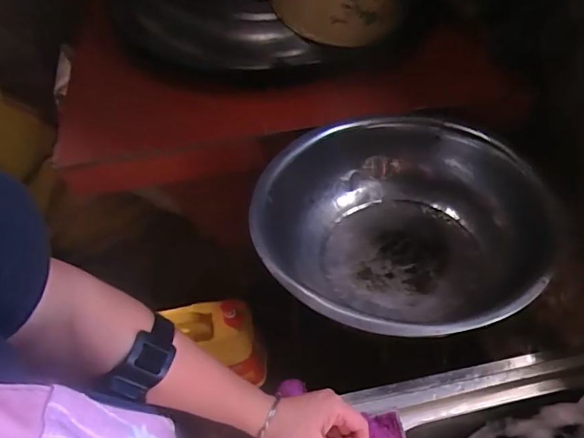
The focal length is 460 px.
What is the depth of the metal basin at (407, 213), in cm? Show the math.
Opposite edges: (250, 229), (566, 229)
Real size ≈ 46.2 cm
Size in pixels = 566 - 250 = 316 px
Depth = focal length × real size / size in pixels = 460 × 46.2 / 316 = 67.3 cm
